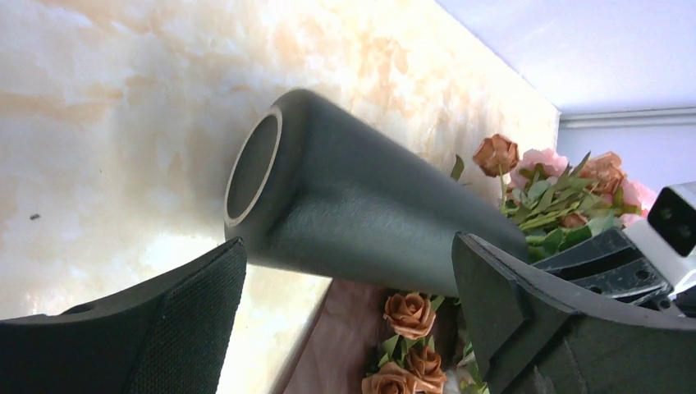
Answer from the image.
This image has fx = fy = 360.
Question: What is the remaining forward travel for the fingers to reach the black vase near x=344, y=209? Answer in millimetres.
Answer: Close to 23 millimetres.

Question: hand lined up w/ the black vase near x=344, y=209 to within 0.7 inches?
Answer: Yes

